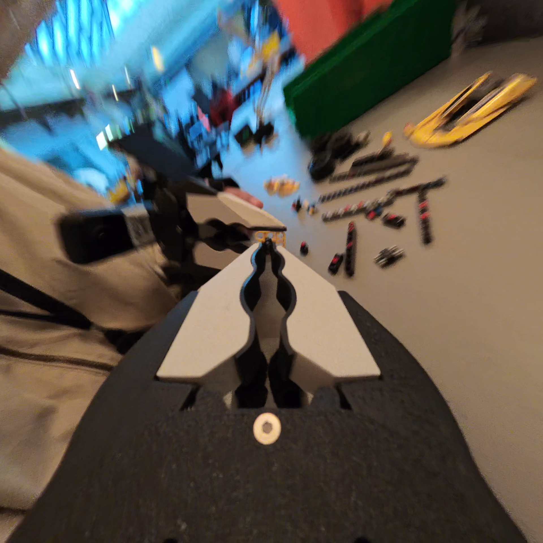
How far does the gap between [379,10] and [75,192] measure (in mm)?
681

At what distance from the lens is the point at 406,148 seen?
306 mm

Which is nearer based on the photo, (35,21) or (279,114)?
(279,114)

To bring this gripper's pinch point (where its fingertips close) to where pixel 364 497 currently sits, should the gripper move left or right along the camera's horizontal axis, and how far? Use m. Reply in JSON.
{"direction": "right", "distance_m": 0.017}

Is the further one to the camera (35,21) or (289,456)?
(35,21)

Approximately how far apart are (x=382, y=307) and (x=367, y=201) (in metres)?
0.141

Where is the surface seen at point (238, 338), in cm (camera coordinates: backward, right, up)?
(-7.5, -1.1, -2.2)

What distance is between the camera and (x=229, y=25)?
389.0 centimetres

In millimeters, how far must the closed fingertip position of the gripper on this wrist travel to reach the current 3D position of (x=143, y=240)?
164

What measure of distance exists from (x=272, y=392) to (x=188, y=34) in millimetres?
6600

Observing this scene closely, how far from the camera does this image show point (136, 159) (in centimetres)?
104.8

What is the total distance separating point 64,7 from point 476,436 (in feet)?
21.744

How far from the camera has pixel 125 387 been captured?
0.061 meters

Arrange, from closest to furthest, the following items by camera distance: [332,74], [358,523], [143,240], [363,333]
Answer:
[358,523]
[363,333]
[143,240]
[332,74]

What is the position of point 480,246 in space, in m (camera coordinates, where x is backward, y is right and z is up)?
(-0.177, 0.163, 0.019)

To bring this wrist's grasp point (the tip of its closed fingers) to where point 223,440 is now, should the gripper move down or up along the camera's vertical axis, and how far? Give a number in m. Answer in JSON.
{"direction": "down", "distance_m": 0.051}

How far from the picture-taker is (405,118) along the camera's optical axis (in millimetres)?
354

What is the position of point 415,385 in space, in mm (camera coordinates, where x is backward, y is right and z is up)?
(-62, 39, -31)

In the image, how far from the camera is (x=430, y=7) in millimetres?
345

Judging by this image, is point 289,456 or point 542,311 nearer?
point 289,456

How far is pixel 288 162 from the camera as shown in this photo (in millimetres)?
516

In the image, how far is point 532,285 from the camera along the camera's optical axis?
0.476 feet

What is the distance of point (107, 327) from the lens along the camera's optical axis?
0.938 ft

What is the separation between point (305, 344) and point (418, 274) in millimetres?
165

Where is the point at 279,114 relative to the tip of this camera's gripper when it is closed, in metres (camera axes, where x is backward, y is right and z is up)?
(-0.709, 0.032, 0.580)

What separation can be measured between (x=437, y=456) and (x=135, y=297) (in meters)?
0.336

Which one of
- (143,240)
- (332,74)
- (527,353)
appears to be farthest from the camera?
(332,74)
